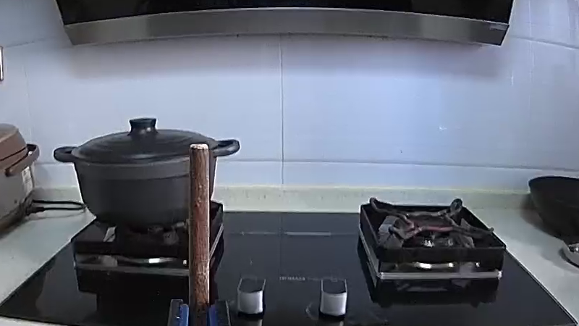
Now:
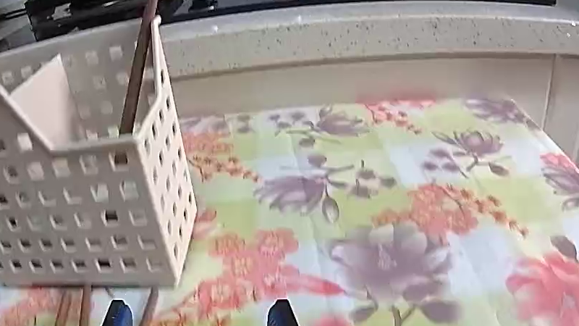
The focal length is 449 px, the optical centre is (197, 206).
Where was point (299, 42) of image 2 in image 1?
out of view
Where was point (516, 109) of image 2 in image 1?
out of view
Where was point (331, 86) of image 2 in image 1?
out of view
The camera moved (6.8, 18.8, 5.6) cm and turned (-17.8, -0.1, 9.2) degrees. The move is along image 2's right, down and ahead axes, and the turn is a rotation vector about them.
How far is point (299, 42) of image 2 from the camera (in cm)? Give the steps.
In image 1: out of view, so can't triangulate
Estimated depth ≈ 38.9 cm
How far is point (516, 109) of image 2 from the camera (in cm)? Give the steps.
In image 1: out of view, so can't triangulate
Estimated depth ≈ 37.3 cm
